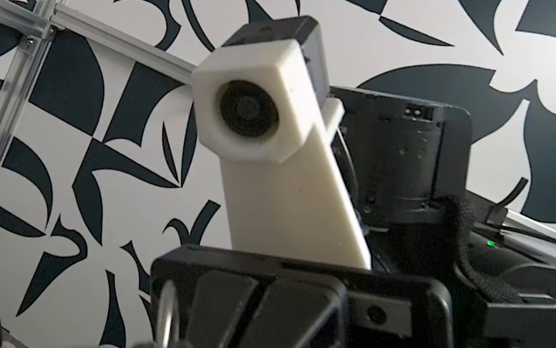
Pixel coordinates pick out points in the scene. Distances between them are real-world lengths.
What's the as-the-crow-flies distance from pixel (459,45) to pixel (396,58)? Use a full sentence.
The distance separating pixel (459,45) and pixel (396,58) is roughly 83 mm.
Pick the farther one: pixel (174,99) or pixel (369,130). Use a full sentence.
Given pixel (174,99) and pixel (369,130), the farther one from the lens is pixel (174,99).
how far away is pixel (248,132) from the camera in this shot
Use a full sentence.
By my estimate, pixel (248,132) is 157 mm from the camera.
